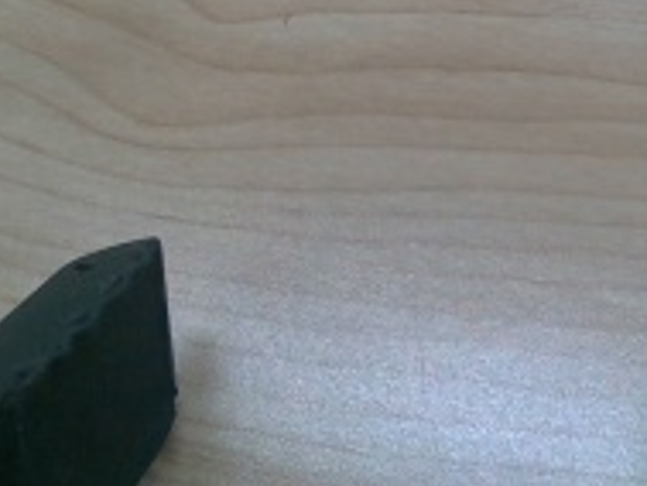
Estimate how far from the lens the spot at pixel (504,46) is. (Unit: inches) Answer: 5.3
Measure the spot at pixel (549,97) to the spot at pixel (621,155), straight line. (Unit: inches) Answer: 0.6
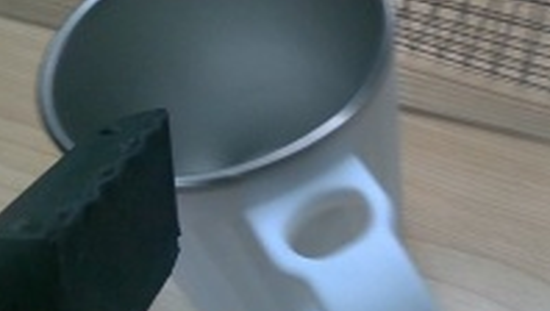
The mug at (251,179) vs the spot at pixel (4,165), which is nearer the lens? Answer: mug at (251,179)
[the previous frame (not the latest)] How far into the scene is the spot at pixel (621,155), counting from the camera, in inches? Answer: 4.8
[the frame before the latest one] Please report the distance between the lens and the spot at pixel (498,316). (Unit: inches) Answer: 4.4
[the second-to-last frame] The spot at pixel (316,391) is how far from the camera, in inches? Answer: 4.3
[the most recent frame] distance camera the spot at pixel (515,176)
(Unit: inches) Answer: 8.7
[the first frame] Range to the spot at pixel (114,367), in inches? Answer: 3.1
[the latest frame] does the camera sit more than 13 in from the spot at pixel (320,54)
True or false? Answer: False.
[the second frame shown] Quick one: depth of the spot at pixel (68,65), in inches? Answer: 6.4
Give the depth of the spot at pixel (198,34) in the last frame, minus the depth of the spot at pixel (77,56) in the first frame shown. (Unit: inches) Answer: 2.1
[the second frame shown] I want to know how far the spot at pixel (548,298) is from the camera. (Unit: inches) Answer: 7.6
